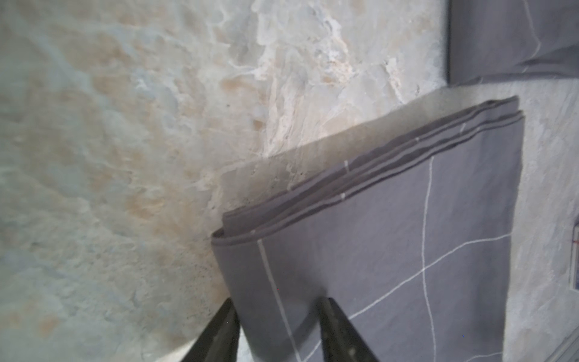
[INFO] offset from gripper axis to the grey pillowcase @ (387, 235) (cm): right by 5.5; up by 1.6
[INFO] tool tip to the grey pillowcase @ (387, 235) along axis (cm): 2.3
